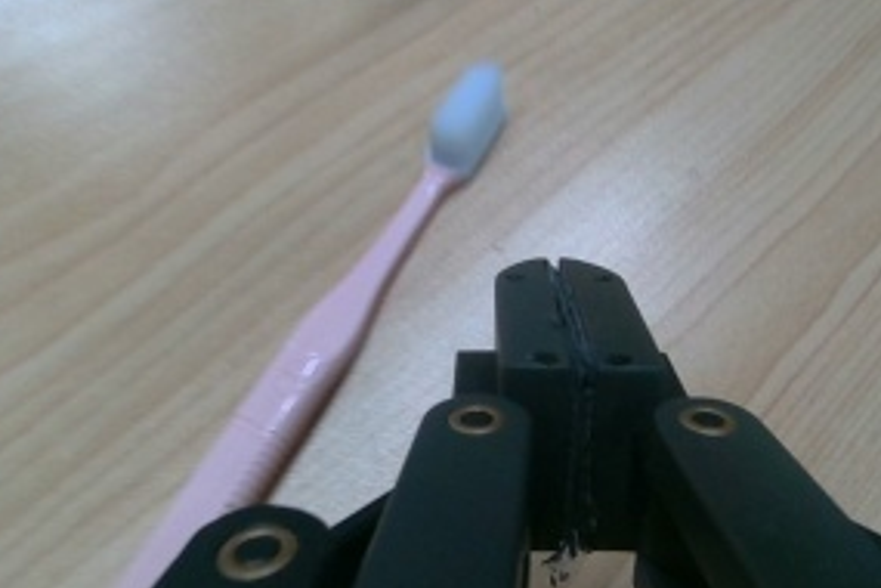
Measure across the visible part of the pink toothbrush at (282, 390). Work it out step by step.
Physical span ≈ 1.5 cm
Endpoints: (261, 376), (317, 414)
Apparent span = √((317 - 261)² + (414 - 376)²) = 68 px
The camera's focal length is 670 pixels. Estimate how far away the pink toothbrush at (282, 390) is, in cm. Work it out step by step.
Distance = focal length · physical span / apparent span = 670 · 1.5 / 68 = 14.8 cm
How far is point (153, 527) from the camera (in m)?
0.128
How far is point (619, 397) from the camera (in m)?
0.083
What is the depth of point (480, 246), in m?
0.160
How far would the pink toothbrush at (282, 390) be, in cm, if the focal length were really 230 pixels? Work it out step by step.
Distance = focal length · physical span / apparent span = 230 · 1.5 / 68 = 5.1 cm
